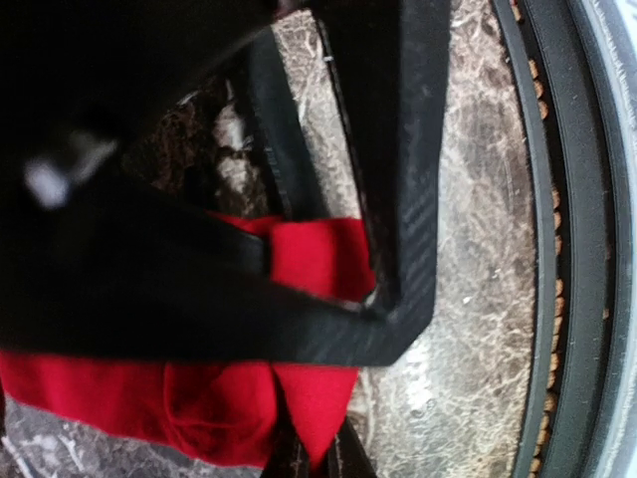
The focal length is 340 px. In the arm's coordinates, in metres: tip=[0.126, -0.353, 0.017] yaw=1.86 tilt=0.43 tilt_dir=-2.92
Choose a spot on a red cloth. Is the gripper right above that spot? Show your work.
Red cloth: pixel (215, 412)
Spot straight below the gripper: (316, 405)
Gap right in the picture ≈ -0.028 m
Gap up in the picture ≈ 0.003 m
Picture right, in the arm's axes = (cos(yaw), sin(yaw)) = (cos(1.86), sin(1.86)) = (-0.285, 0.958)
Picture up, in the arm's axes = (-sin(yaw), cos(yaw)) = (-0.958, -0.285)
Move = gap right · picture right + gap up · picture up = -0.028 · (-0.285, 0.958) + 0.003 · (-0.958, -0.285) = (0.005, -0.028) m
Goal = tip + move = (0.126, -0.353) + (0.005, -0.028) = (0.131, -0.381) m
Length of the move = √(0.005² + (-0.028)²) = 0.028 m
Lined up (within 0.02 m)? 0.028 ≥ 0.02, so no
